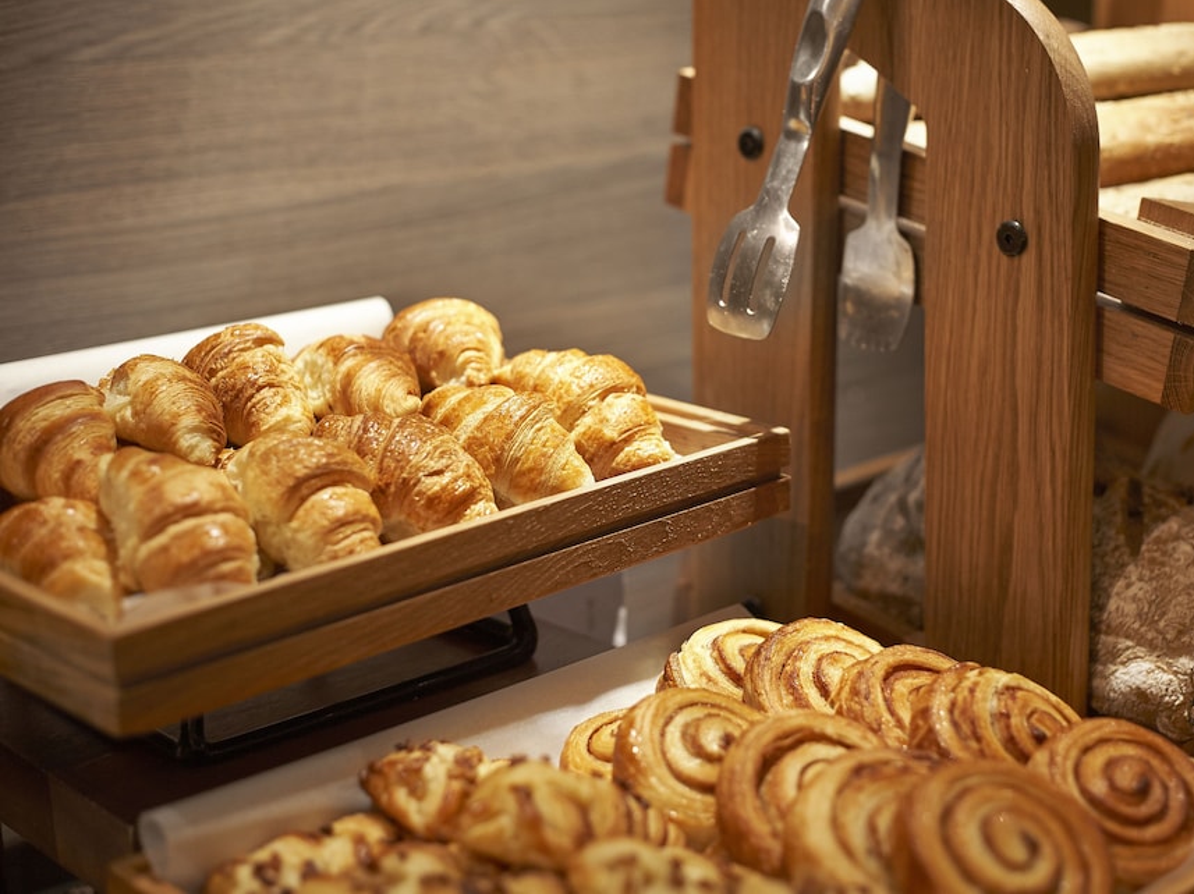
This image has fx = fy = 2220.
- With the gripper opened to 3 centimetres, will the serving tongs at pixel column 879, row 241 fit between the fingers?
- No
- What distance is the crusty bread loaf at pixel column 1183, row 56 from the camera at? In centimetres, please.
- Around 164.1 centimetres
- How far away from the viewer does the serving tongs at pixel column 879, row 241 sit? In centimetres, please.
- Around 147.9 centimetres
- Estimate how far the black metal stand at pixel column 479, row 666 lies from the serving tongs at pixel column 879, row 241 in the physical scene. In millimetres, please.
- Around 385 millimetres
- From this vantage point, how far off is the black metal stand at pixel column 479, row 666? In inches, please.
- Around 56.5 inches
